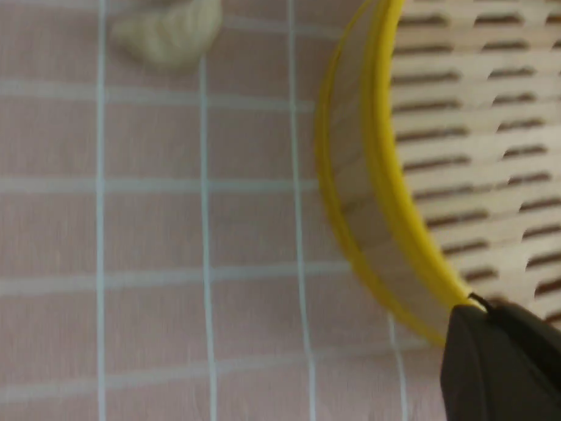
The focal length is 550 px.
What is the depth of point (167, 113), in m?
0.28
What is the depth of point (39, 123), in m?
0.26
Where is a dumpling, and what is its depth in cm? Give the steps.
Pixel: (166, 37)
Endpoints: (130, 53), (222, 16)
Apparent size = sqrt((222 - 130)^2 + (53 - 16)^2) = 99 px
Actual size ≈ 5.3 cm
Depth = focal length * actual size / apparent size = 550 * 5.3 / 99 = 29.4 cm
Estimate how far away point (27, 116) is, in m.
0.26
